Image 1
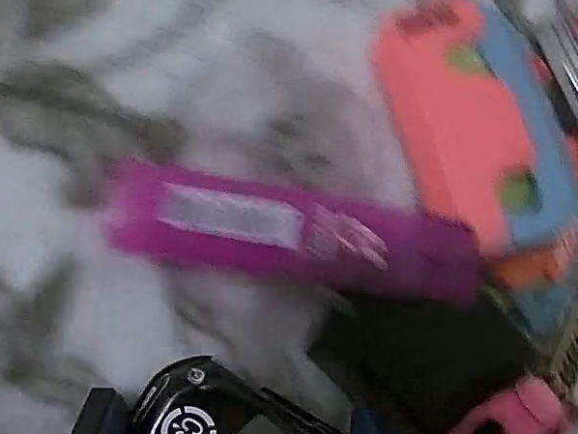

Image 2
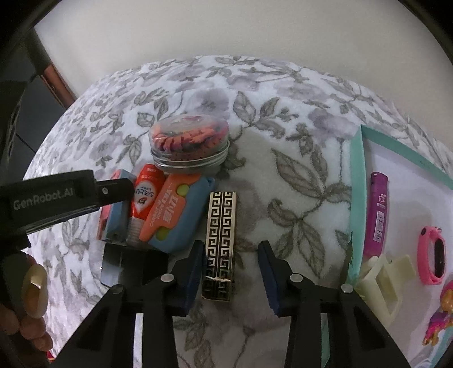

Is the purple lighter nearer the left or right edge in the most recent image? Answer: Right.
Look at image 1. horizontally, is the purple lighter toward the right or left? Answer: Left.
